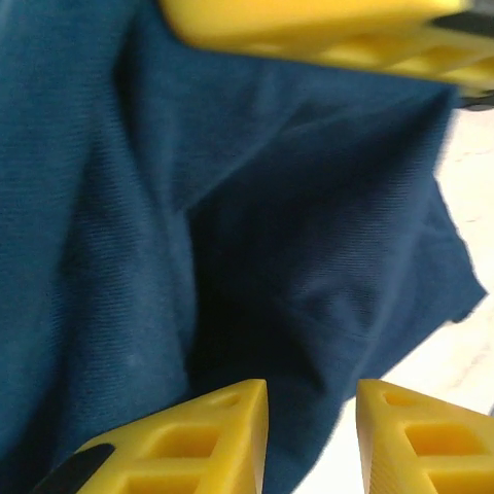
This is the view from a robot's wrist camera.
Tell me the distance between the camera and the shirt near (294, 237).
4.0 inches.
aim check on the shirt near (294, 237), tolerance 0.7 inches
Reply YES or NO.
NO.
